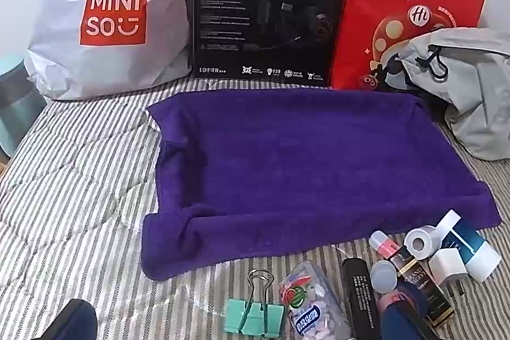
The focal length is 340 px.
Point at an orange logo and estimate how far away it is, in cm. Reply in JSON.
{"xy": [114, 13], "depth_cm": 34.5}
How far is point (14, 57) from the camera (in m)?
0.430
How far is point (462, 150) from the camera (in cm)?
42.6
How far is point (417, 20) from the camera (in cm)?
38.6
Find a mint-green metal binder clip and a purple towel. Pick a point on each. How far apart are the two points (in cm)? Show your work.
Mint-green metal binder clip: at (244, 316), depth: about 24.1 cm
Purple towel: at (259, 173), depth: about 35.5 cm
Offset in the image plane: about 11.6 cm
Depth offset = 35.5 - 24.1 = 11.4 cm
Distance = sqrt(offset in the image plane^2 + depth offset^2) = sqrt(11.6^2 + 11.4^2) = 16.3 cm
